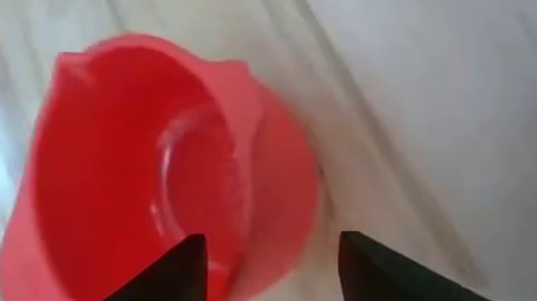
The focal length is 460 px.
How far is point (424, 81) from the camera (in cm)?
12.5
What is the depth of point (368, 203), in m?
0.135
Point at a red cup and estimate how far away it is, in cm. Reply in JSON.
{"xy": [152, 171], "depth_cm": 16.8}
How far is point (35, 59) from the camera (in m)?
0.225
